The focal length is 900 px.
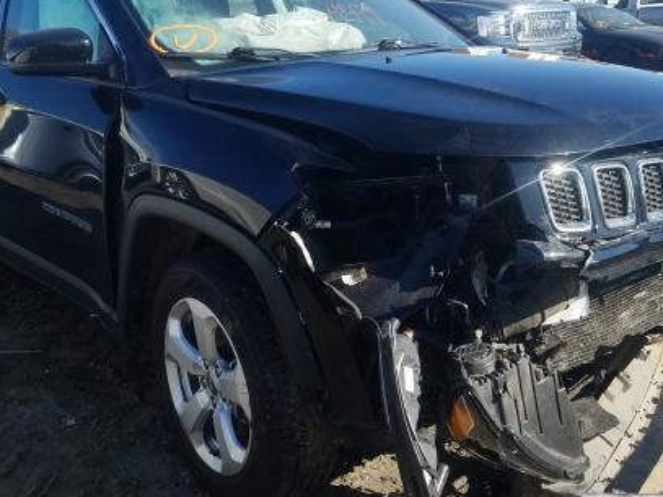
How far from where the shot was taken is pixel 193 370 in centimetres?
305

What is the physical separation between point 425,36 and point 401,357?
1.99 meters

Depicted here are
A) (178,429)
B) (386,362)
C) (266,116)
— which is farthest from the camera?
(178,429)

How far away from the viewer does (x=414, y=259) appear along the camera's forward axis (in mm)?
2497

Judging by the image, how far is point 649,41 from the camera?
13.3 m

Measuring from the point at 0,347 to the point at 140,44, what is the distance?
2039 mm

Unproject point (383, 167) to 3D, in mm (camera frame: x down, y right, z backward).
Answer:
(-230, 147, -2530)

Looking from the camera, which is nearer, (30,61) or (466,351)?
(466,351)

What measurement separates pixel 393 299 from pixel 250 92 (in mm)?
862

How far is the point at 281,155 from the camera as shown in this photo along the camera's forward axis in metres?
2.60

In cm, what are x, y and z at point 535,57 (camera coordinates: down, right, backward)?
(-71, 76, -334)

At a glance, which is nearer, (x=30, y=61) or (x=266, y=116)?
(x=266, y=116)

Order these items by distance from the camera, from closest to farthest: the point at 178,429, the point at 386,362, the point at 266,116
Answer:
1. the point at 386,362
2. the point at 266,116
3. the point at 178,429

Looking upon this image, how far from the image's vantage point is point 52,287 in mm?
3884

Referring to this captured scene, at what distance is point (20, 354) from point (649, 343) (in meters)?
2.94

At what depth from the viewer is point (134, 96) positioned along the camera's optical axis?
313cm

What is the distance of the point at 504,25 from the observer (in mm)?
10388

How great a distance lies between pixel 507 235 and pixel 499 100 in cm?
43

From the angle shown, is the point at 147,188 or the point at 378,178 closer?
the point at 378,178

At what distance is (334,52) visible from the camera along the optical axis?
11.4 ft

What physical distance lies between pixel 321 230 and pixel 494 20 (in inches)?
331

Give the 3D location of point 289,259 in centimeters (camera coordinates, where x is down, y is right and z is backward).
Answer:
(3, -12, -253)

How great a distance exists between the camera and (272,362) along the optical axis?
2.70 metres
